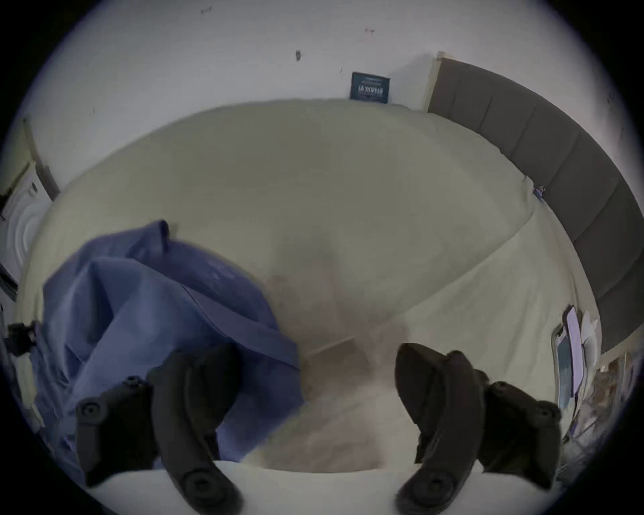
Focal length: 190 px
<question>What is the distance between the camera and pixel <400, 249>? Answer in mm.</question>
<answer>Depth: 140 mm.</answer>
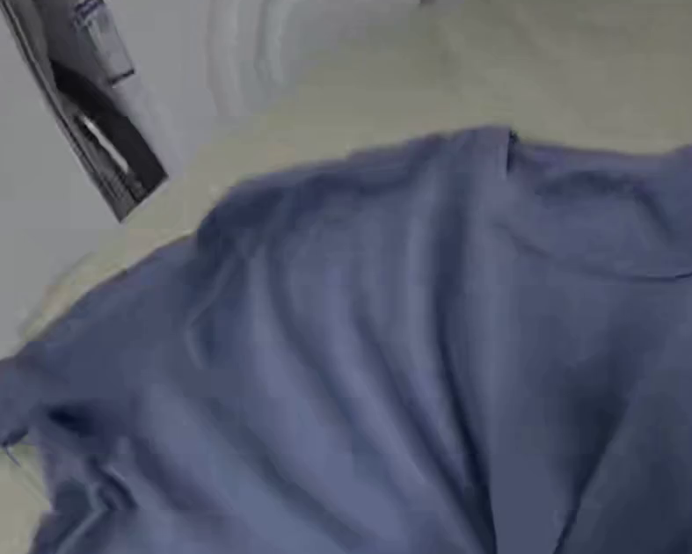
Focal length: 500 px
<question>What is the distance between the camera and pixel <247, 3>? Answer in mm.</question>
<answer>Depth: 596 mm.</answer>
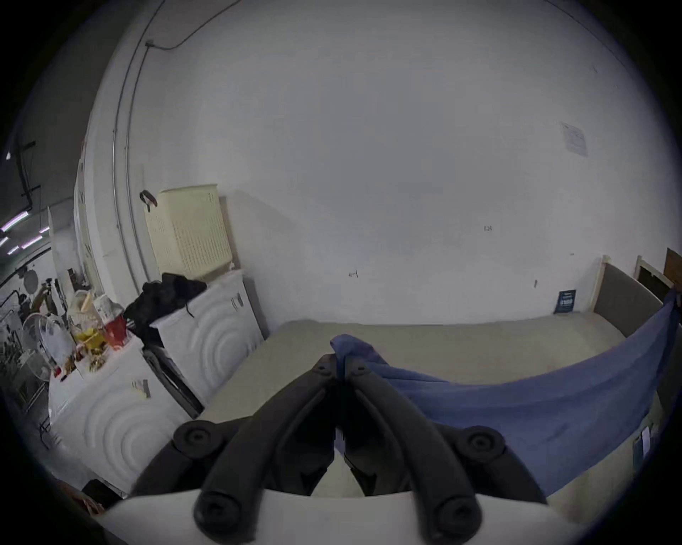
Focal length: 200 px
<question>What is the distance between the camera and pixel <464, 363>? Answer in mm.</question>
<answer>Depth: 641 mm.</answer>
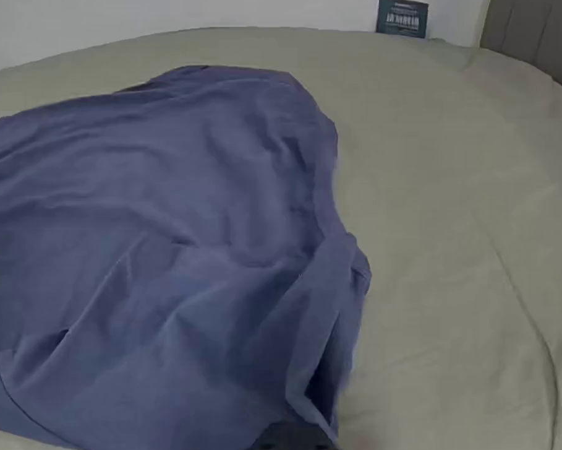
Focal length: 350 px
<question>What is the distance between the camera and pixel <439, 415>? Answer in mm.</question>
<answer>Depth: 166 mm.</answer>
